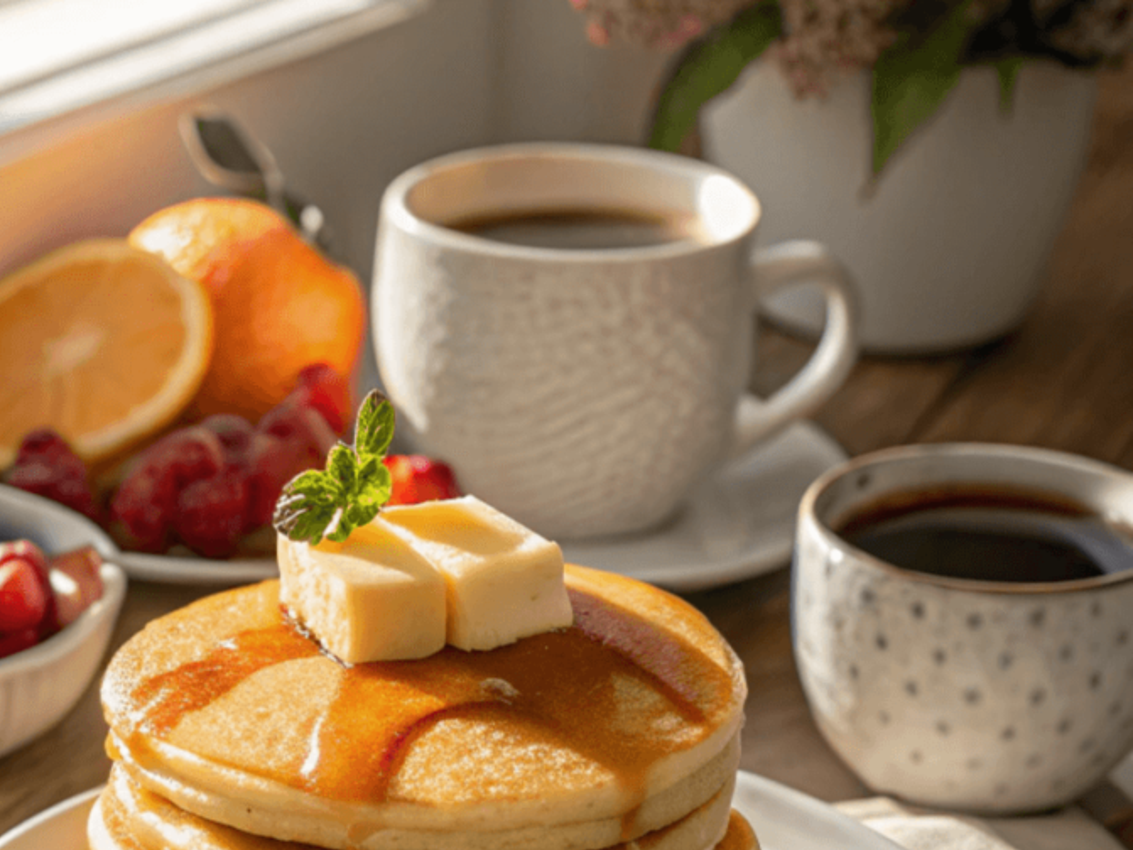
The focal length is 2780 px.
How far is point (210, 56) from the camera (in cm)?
80.9
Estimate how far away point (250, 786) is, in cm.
48.1
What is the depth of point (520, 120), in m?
0.953
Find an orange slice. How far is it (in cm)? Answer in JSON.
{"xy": [70, 355], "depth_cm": 72.7}
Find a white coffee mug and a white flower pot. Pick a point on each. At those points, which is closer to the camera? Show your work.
White coffee mug: pixel (588, 332), depth ≈ 67.4 cm
White flower pot: pixel (919, 205), depth ≈ 79.0 cm
Depths: 67.4 < 79.0
Answer: white coffee mug
